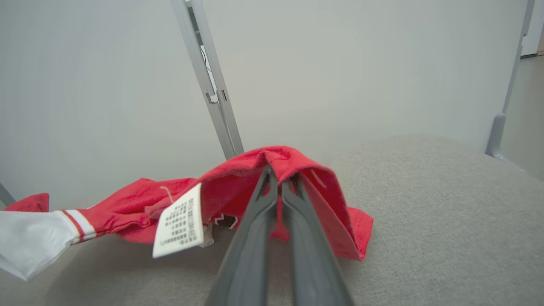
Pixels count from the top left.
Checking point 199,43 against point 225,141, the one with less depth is point 199,43.
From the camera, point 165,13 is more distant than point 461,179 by 0.293 m.
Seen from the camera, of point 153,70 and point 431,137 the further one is point 153,70.
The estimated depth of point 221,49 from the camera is 0.633 m.
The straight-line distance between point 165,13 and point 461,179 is 0.785 m.
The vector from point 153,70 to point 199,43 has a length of 0.172 m.
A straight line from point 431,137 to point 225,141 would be 0.598 m long.
